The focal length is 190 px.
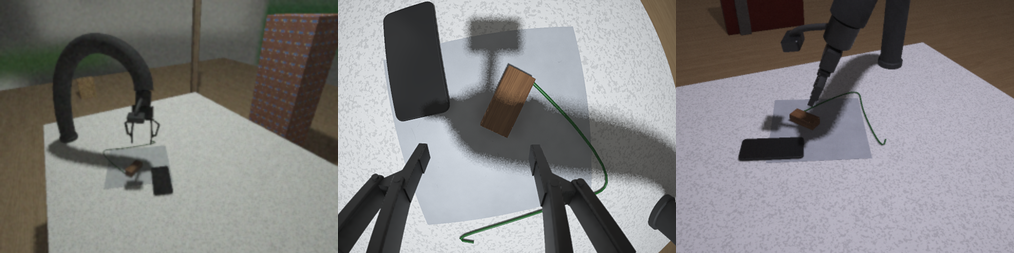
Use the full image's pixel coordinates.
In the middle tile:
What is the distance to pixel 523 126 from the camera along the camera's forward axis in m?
0.240

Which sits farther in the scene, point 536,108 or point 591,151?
point 591,151

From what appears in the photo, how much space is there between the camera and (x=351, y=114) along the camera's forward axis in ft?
0.669

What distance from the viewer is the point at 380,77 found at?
0.668 ft

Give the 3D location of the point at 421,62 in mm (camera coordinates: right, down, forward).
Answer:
(-102, -79, 202)

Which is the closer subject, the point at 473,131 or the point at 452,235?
the point at 473,131

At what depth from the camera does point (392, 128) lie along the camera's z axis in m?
0.217

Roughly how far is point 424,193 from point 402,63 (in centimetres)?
17.9

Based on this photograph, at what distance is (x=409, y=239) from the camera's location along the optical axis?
0.246m

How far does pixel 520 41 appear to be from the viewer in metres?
0.222

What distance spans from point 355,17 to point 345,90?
0.373 feet

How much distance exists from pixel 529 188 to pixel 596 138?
12.4 cm

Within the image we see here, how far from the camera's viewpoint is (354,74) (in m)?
0.196

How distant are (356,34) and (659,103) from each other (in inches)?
20.37

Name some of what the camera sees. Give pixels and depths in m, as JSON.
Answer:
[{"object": "phone", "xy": [415, 62], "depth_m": 0.200}, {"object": "block", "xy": [507, 101], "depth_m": 0.208}]

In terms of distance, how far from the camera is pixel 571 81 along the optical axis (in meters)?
0.239

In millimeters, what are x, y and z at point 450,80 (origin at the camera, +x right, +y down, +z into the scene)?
(-68, -56, 218)
